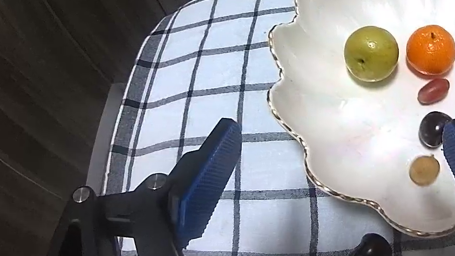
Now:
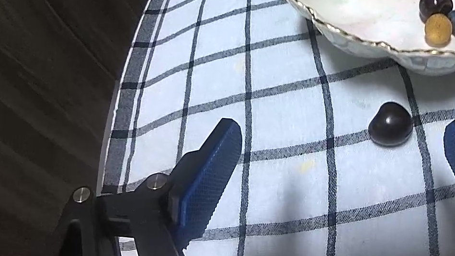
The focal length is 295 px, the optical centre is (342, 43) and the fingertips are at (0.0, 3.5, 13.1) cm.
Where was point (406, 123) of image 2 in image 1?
[386, 253]
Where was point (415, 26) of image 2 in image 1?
[414, 144]
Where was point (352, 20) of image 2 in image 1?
[348, 133]
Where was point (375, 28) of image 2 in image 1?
[372, 142]
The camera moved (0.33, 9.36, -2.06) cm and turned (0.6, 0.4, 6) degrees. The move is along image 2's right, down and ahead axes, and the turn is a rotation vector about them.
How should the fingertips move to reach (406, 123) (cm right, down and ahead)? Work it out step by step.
In image 1: (386, 253)
Lens distortion: too large to triangulate
Estimated depth ≈ 18.1 cm
Right of the camera ≈ 4.1 cm
Down from the camera ≈ 5.1 cm
Offset = (right, down, depth) − fingertips = (4.1, 5.1, 18.1) − (0.0, 3.5, 13.1) = (4.1, 1.6, 5.0) cm
Between the fingers? no
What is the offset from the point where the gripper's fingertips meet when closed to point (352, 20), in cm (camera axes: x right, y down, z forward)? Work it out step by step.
In image 1: (348, 133)
Lens distortion: small
With the camera's turn undone = (348, 133) rotated by (-0.6, -0.4, -6) degrees = (356, 135)
Disparity in y = 135 − 20 = 115 px
Pixels from centre = 135 − 43 = 92 px
Depth = (focal length × move down − pixels from centre × move ahead) ÷ disparity = (295 × 9.36 − 92 × (-2.06)) ÷ 115 = (2761.2 − (-189.52)) ÷ 115 = 2950.72 ÷ 115 = 25.7 cm
Right of the camera = (x − centre x) × depth ÷ focal length = (352 − 342) × 25.7 ÷ 295 = 0.9 cm
Down from the camera = (y − centre y) × depth ÷ focal length = (20 − 43) × 25.7 ÷ 295 = -2.0 cm
Offset = (right, down, depth) − fingertips = (0.9, -2.0, 25.7) − (0.0, 3.5, 13.1) = (0.9, -5.5, 12.6) cm
Between the fingers? no
